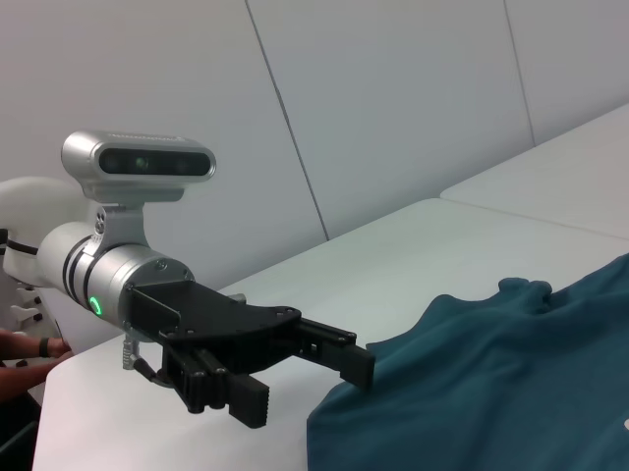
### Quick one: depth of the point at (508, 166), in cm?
Approximately 92.6 cm.

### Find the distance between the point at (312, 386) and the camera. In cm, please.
Approximately 53.3 cm.

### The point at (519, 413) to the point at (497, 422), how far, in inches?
Approximately 0.6 in.

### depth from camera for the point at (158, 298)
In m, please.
Approximately 0.378 m.

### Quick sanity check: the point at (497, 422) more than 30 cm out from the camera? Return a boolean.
True

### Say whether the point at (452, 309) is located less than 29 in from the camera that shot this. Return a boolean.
True

